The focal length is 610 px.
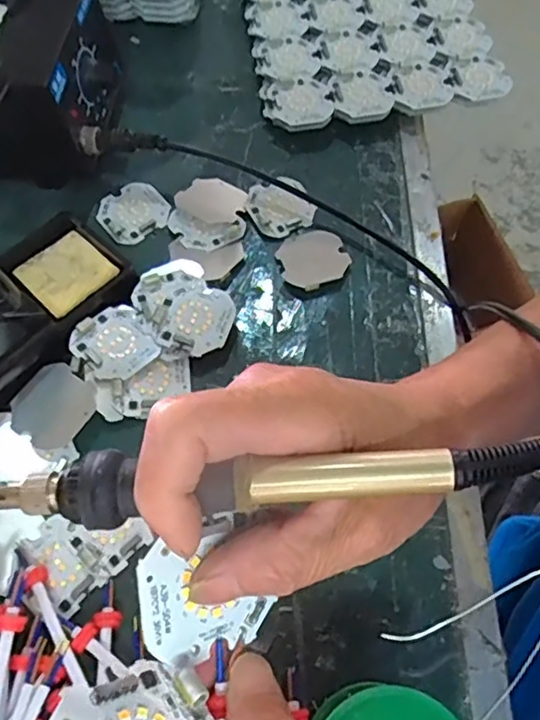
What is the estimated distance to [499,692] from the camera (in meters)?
0.303

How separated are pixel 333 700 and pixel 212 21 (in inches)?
20.55

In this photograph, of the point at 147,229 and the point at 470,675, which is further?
the point at 147,229

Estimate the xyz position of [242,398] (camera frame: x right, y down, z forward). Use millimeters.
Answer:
(-8, 11, 173)

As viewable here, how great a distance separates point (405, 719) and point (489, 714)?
0.287ft

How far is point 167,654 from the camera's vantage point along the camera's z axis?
0.191 meters

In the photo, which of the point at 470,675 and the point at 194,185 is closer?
the point at 470,675

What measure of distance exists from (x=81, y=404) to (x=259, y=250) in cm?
15.5

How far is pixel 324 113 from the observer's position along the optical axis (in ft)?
1.488

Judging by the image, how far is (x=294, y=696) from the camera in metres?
0.303

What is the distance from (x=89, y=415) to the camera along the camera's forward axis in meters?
0.359

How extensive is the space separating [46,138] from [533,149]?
1338 millimetres

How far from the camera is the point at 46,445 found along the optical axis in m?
0.355

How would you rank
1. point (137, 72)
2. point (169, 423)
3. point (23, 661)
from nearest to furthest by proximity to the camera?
point (169, 423)
point (23, 661)
point (137, 72)

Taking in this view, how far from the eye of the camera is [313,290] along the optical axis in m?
0.404

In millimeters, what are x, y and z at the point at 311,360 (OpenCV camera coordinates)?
(27, 0, 385)

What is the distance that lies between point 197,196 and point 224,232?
0.037 meters

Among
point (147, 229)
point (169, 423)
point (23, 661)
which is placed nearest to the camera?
point (169, 423)

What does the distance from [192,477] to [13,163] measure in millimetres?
358

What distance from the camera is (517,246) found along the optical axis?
1.314 metres

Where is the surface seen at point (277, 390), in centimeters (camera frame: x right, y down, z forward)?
(0.2, 0.9, 18.1)

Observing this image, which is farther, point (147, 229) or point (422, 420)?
point (147, 229)

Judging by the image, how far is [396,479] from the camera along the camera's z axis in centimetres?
17.9
